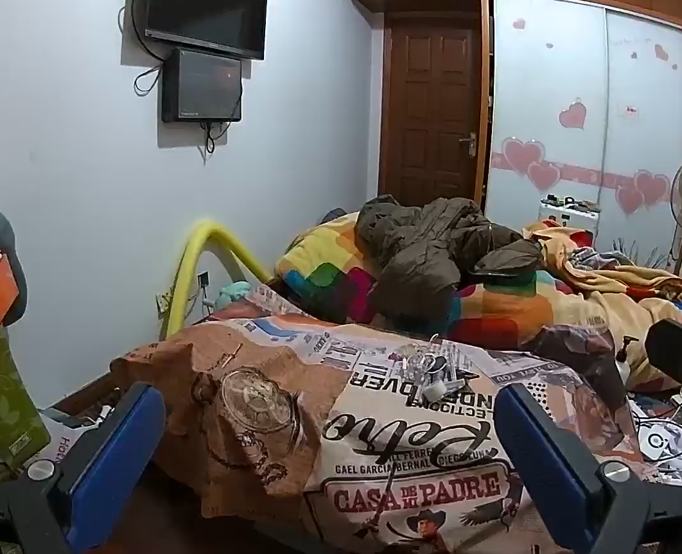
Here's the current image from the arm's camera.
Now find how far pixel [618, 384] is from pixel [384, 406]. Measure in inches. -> Pixel [384, 406] and pixel [618, 384] are 20.6 inches apart.
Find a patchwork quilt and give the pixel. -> [327, 265]
